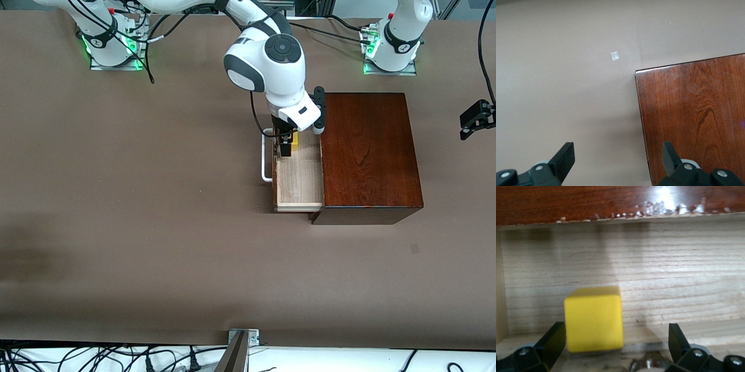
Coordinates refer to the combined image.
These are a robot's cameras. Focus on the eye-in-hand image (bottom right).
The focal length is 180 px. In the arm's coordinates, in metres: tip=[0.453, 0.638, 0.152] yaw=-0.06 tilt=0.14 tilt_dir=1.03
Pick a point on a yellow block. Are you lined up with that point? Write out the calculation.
Yellow block: pixel (593, 319)
Going straight down, the gripper lands at: (618, 327)
Gap right in the picture ≈ -0.022 m
Gap up in the picture ≈ 0.012 m
Picture right, in the arm's axes = (cos(yaw), sin(yaw)) = (cos(-0.06), sin(-0.06)) = (0.998, -0.060)
Picture up, in the arm's axes = (-sin(yaw), cos(yaw)) = (0.060, 0.998)
Move = gap right * picture right + gap up * picture up = -0.022 * (0.998, -0.060) + 0.012 * (0.060, 0.998) = (-0.021, 0.013) m
New position = tip + move = (0.453, 0.638) + (-0.021, 0.013) = (0.432, 0.651) m
Length of the move = sqrt((-0.021)^2 + 0.013^2) = 0.025 m
Lined up (within 0.02 m)? 0.025 >= 0.02, so no
